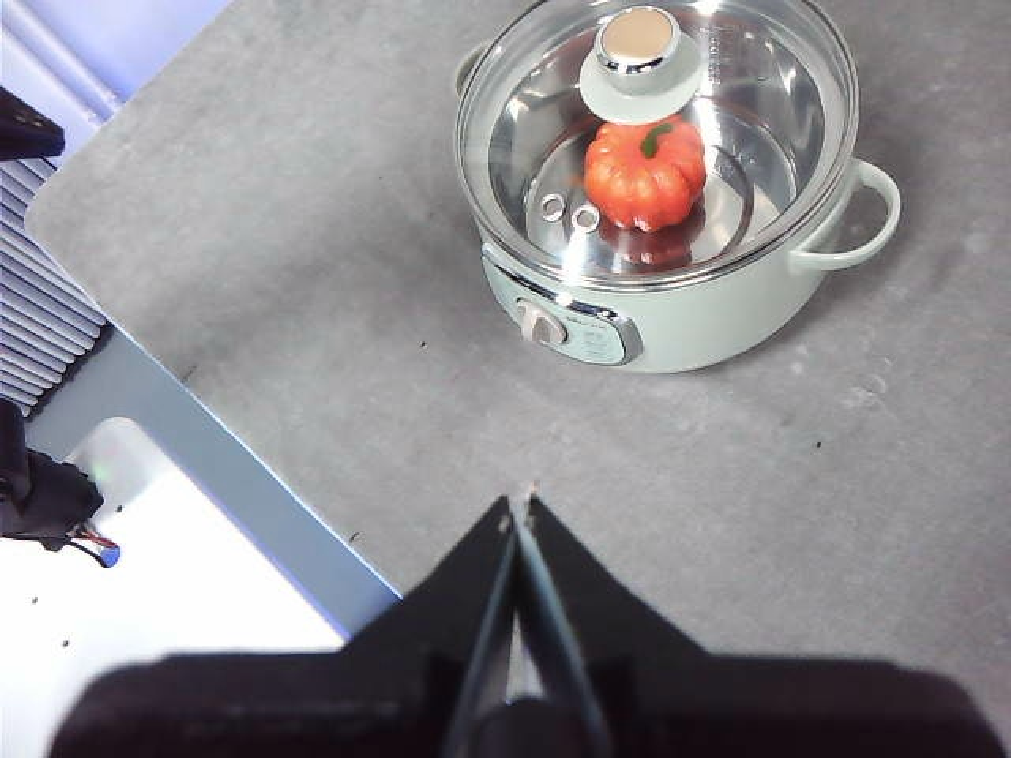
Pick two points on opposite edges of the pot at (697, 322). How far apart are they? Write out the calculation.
True span ≈ 25.1 cm
Edges: (462, 187), (896, 187)
Apparent span = 896 − 462 = 434 px
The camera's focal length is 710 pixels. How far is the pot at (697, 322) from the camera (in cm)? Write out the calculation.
Depth = focal length × true span ÷ apparent span = 710 × 25.1 ÷ 434 = 41.1 cm
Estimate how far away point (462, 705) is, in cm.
7.4
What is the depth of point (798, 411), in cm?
48.2
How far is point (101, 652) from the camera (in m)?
0.53
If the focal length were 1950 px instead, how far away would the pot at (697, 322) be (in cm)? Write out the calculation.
Depth = focal length × true span ÷ apparent span = 1950 × 25.1 ÷ 434 = 112.8 cm
